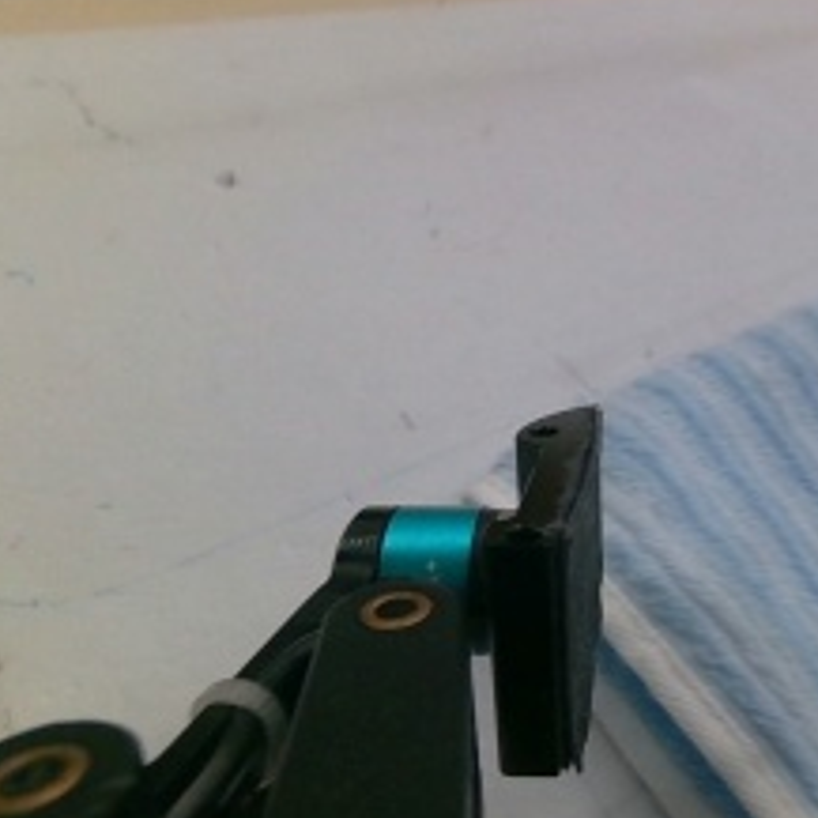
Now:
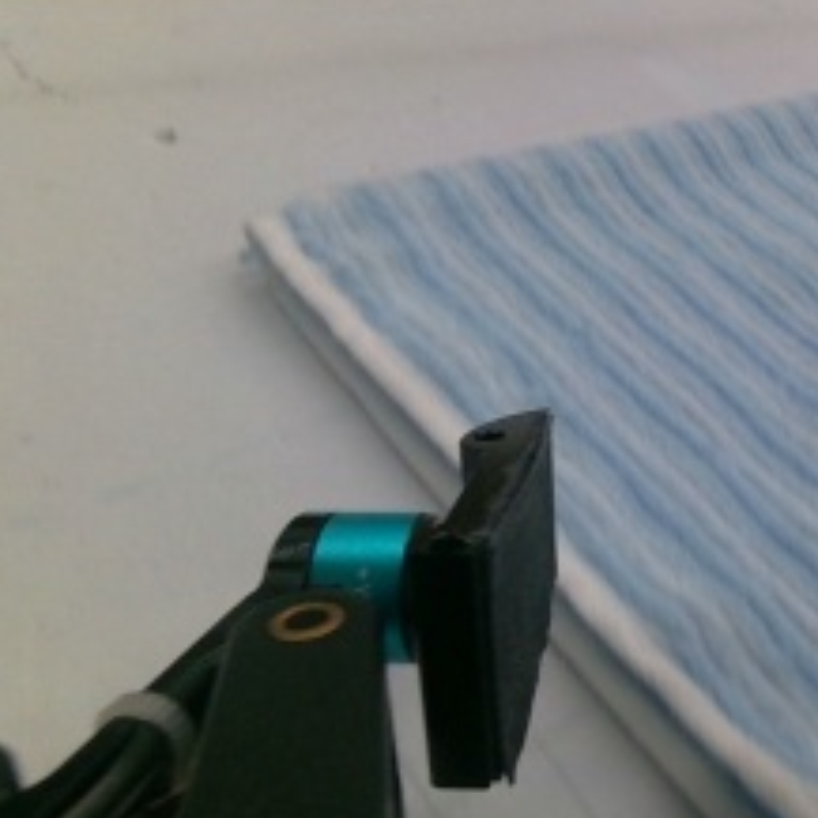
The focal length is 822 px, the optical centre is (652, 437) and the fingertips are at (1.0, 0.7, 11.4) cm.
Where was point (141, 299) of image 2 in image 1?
[208, 358]
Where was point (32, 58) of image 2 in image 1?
[98, 103]
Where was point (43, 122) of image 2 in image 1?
[109, 170]
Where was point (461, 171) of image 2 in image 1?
[517, 210]
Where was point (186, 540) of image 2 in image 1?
[259, 609]
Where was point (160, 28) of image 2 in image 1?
[218, 64]
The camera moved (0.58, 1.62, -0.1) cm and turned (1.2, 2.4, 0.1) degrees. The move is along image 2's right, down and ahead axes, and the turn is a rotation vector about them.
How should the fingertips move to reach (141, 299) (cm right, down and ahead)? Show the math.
In image 1: (208, 358)
Lens distortion: small
Corrected for the turn = (208, 358) rotated by (-1.2, -2.4, -0.1) degrees = (163, 374)
Shift in y = 374 - 299 = 75 px
Pixels from centre = 374 - 437 = -63 px
Depth = (focal length · move down - pixels from centre · move ahead) / shift = (822 · 1.62 - (-63) · (-0.1)) / 75 = (1331.64 - 6.3) / 75 = 1325.34 / 75 = 17.7 cm
Right of the camera ≈ -11.2 cm
Down from the camera ≈ -3.0 cm
Offset = (right, down, depth) - fingertips = (-11.2, -3.0, 17.7) - (1.0, 0.7, 11.4) = (-12.2, -3.7, 6.3) cm
Would the fingertips close on that exact spot? no
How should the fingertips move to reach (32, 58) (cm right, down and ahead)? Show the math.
In image 1: (98, 103)
Lens distortion: small
Corrected for the turn = (98, 103) rotated by (-1.2, -2.4, -0.1) degrees = (51, 114)
Shift in y = 114 - 58 = 56 px
Pixels from centre = 114 - 437 = -323 px
Depth = (focal length · move down - pixels from centre · move ahead) / shift = (822 · 1.62 - (-323) · (-0.1)) / 56 = (1331.64 - 32.3) / 56 = 1299.34 / 56 = 23.2 cm
Right of the camera ≈ -17.7 cm
Down from the camera ≈ -10.8 cm
Offset = (right, down, depth) - fingertips = (-17.7, -10.8, 23.2) - (1.0, 0.7, 11.4) = (-18.7, -11.5, 11.8) cm
Would the fingertips close on that exact spot? no
